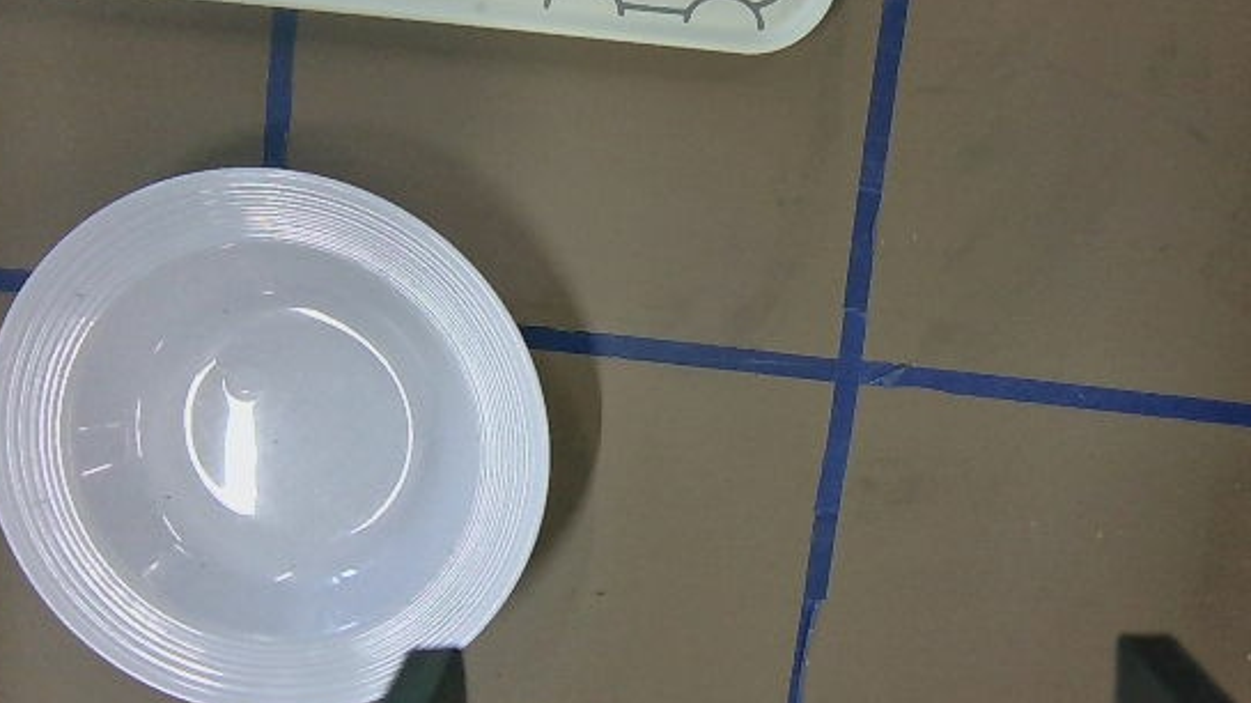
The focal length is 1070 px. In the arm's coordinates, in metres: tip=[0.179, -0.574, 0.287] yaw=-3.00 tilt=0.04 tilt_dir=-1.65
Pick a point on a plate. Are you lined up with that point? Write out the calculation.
Plate: at (262, 439)
Where the gripper would land: (730, 367)
Offset right in the picture ~ -0.195 m
Offset up in the picture ~ -0.025 m
Picture right, in the arm's axes = (cos(yaw), sin(yaw)) = (cos(-3.00), sin(-3.00)) = (-0.990, -0.141)
Picture up, in the arm's axes = (-sin(yaw), cos(yaw)) = (0.141, -0.990)
Move = offset right * picture right + offset up * picture up = -0.195 * (-0.990, -0.141) + (-0.025) * (0.141, -0.990) = (0.190, 0.052) m
New position = tip + move = (0.179, -0.574) + (0.190, 0.052) = (0.369, -0.522) m
Length of the move = sqrt(0.190**2 + 0.052**2) = 0.197 m
Lined up (within 0.02 m)? 0.197 >= 0.02, so no
